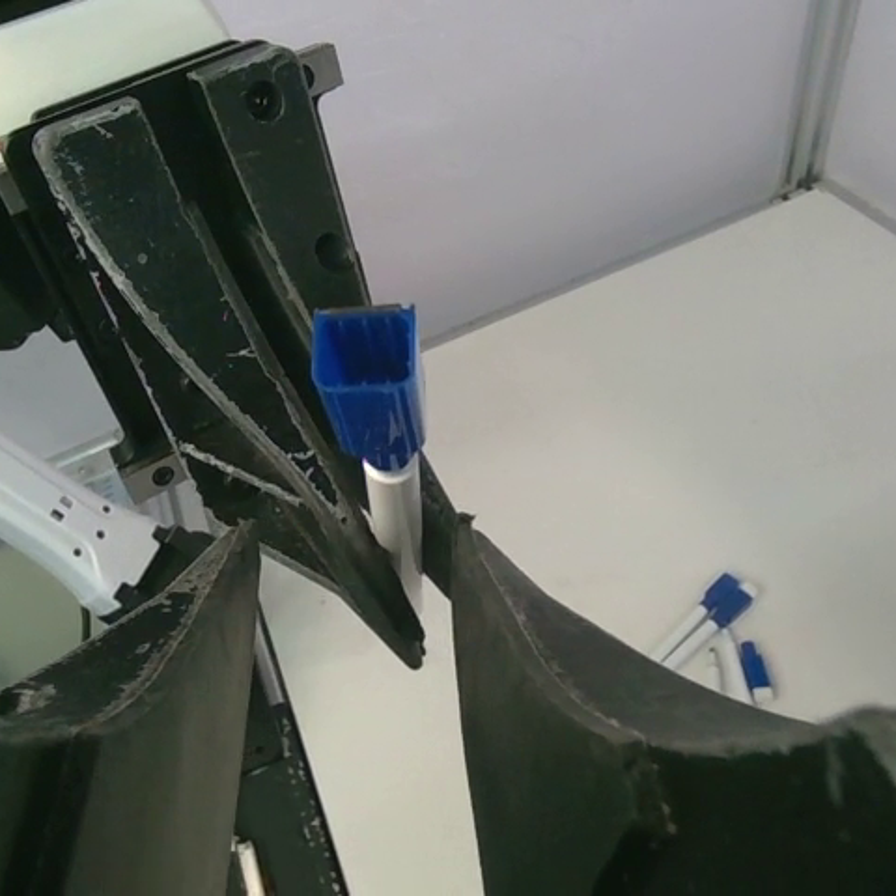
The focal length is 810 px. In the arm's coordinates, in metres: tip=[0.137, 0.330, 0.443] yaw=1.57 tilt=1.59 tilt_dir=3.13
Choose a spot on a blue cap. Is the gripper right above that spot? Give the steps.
Blue cap: pixel (364, 336)
Going straight down, the gripper lands at: (367, 567)
Gap right in the picture ≈ 0.015 m
Gap up in the picture ≈ -0.005 m (as if seen from straight overhead; perspective puts the point's pixel above the landing spot)
Picture right, in the arm's axes = (cos(yaw), sin(yaw)) = (cos(1.57), sin(1.57)) = (0.001, 1.000)
Picture up, in the arm's axes = (-sin(yaw), cos(yaw)) = (-1.000, 0.001)
Move = gap right · picture right + gap up · picture up = 0.015 · (0.001, 1.000) + (-0.005) · (-1.000, 0.001) = (0.005, 0.015) m
Target = tip + move = (0.137, 0.330) + (0.005, 0.015) = (0.142, 0.345) m
Length of the move = √(0.005² + 0.015²) = 0.016 m
Lined up (within 0.02 m)? 0.016 < 0.02, so yes
